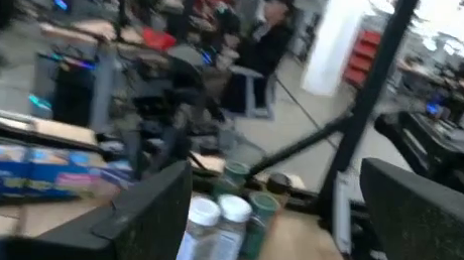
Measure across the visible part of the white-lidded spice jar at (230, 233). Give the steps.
Physical size ~ 4.1 cm
Opposite edges: (217, 232), (245, 236)
Apparent size = sqrt((245 - 217)**2 + (236 - 232)**2) = 28 px
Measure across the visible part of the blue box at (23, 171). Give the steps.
Physical size ~ 7.5 cm
Opposite edges: (23, 195), (25, 147)
Apparent size = sqrt((25 - 23)**2 + (195 - 147)**2) = 48 px
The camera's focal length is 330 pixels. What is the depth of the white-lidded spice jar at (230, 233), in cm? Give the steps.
Depth = focal length * physical size / apparent size = 330 * 4.1 / 28 = 48.3 cm
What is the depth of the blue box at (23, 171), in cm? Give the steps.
Depth = focal length * physical size / apparent size = 330 * 7.5 / 48 = 51.6 cm
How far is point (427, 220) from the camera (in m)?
0.072
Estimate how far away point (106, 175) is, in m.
0.553
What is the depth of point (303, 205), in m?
0.710
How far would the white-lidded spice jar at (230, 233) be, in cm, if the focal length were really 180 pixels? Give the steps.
Depth = focal length * physical size / apparent size = 180 * 4.1 / 28 = 26.4 cm
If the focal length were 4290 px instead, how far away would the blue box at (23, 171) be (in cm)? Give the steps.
Depth = focal length * physical size / apparent size = 4290 * 7.5 / 48 = 670.3 cm
